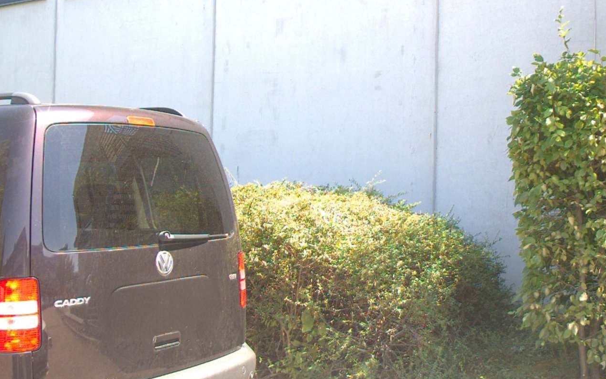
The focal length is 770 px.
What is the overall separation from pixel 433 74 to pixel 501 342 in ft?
9.12

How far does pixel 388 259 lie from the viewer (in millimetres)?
4937

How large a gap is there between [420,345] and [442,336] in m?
0.15

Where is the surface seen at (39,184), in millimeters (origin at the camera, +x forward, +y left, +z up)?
(3389, 1136, 20)

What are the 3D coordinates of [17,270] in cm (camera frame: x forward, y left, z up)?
(329, 119, -32)

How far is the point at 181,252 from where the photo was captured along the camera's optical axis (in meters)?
3.84

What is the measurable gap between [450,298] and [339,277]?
801 millimetres

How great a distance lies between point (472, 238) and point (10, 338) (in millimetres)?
4024

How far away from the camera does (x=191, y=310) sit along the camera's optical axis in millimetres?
4249

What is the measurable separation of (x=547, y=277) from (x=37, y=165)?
2904 millimetres

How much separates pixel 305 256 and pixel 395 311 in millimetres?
705

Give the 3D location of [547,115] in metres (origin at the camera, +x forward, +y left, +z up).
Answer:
(4.46, -1.43, 0.42)

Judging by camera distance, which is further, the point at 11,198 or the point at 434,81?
the point at 434,81

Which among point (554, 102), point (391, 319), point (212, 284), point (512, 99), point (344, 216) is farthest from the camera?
point (512, 99)

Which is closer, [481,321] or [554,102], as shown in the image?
[554,102]

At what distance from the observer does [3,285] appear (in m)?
3.24

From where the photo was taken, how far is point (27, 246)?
11.0 feet

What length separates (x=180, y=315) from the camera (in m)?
3.82

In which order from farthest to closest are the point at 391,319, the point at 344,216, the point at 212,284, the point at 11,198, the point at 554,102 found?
1. the point at 344,216
2. the point at 391,319
3. the point at 554,102
4. the point at 212,284
5. the point at 11,198

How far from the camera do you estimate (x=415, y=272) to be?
16.4 ft

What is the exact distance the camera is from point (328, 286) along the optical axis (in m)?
5.36

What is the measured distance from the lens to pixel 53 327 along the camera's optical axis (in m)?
3.35

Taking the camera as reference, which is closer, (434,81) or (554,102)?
(554,102)
